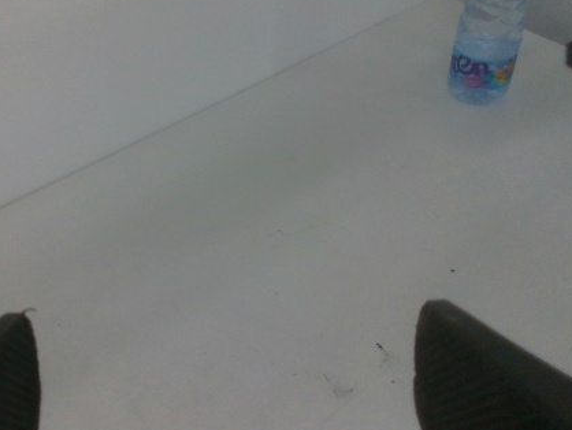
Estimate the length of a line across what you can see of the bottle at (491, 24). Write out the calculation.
Physical span: about 6.5 cm
Edges: (459, 16), (523, 32)
Span in the image = sqrt((523 - 459)^2 + (32 - 16)^2) = 66 px
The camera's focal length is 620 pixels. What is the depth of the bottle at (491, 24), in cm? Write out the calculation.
Depth = focal length * physical span / span in the image = 620 * 6.5 / 66 = 61.1 cm
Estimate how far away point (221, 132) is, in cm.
69.1
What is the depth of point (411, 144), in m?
0.64
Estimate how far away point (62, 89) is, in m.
0.62
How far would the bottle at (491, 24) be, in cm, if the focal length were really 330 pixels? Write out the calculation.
Depth = focal length * physical span / span in the image = 330 * 6.5 / 66 = 32.5 cm
